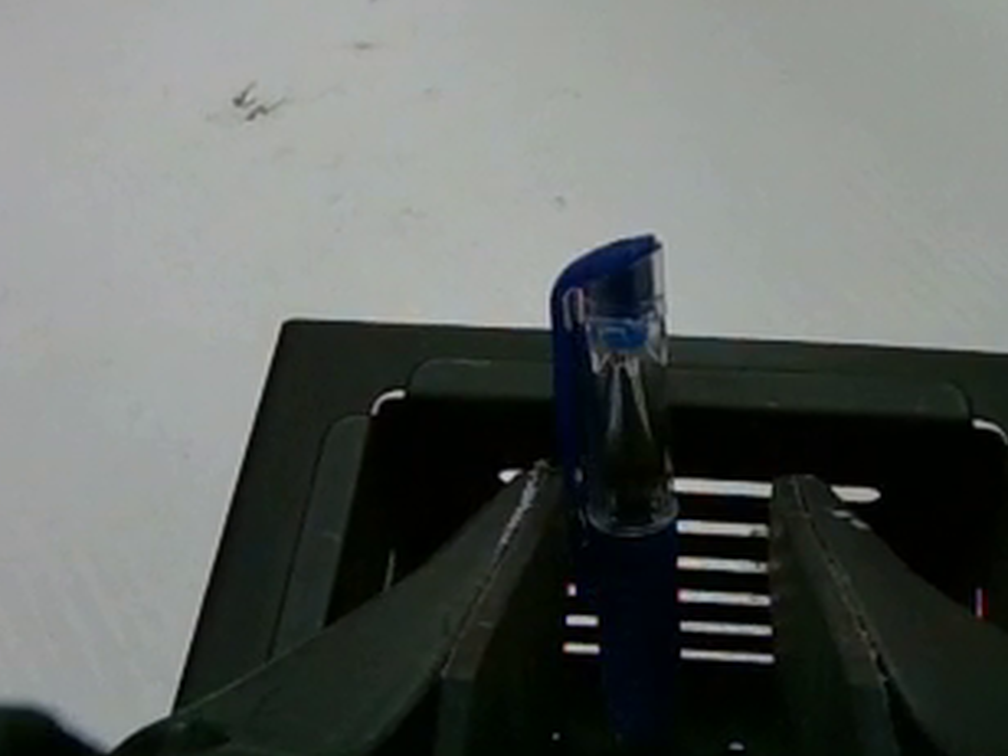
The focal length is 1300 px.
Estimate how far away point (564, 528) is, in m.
0.147
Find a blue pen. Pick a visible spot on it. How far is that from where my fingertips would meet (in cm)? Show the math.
Where the fingertips would meet: at (663, 503), depth ≈ 14.9 cm
Blue pen: at (613, 292), depth ≈ 13.9 cm
Ahead = object depth − fingertip depth = 13.9 − 14.9 = -1.0 cm
Right of the fingertips ≈ -0.5 cm
Down from the fingertips ≈ -2.4 cm
Distance = √(ahead² + right² + down²) = √((-1.0)² + (-0.5)² + (-2.4)²) = 2.6 cm
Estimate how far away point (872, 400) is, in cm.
15.4
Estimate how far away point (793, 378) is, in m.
0.157
